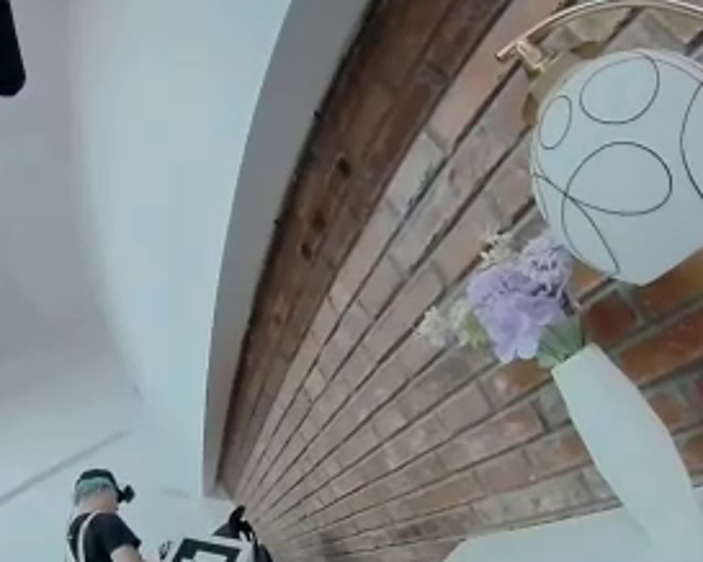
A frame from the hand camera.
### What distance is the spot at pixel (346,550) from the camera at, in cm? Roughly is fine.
about 108cm

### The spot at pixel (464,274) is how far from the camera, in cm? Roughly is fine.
about 50cm

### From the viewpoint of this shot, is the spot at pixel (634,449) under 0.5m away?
yes

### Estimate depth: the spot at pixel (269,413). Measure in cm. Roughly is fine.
about 121cm

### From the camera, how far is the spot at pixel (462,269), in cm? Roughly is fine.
about 50cm

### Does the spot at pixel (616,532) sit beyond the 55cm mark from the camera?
no

